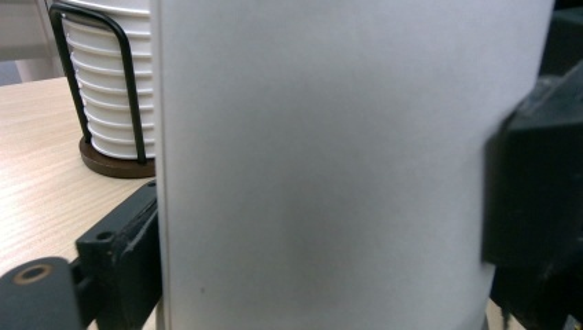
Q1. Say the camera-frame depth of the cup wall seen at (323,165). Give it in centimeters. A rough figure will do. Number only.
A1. 5

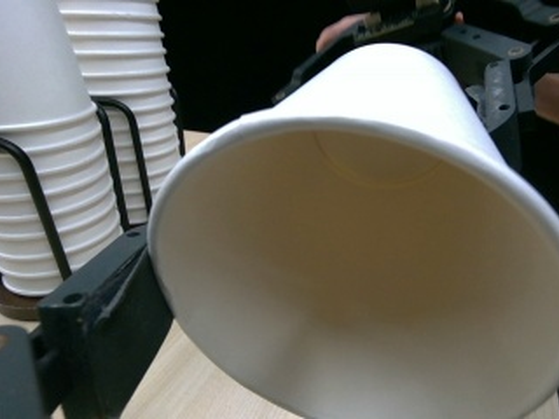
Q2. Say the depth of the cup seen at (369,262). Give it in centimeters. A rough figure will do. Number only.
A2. 11

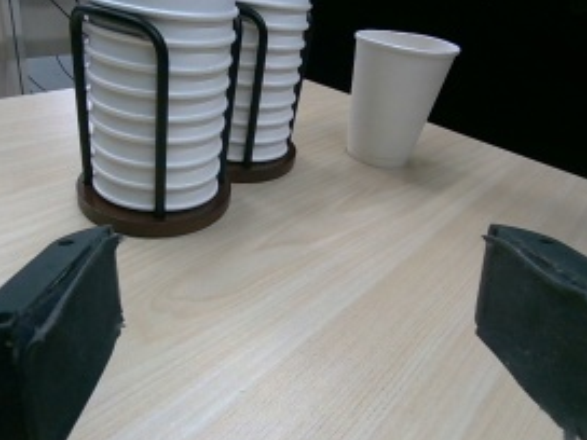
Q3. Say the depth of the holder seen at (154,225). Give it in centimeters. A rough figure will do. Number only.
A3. 28

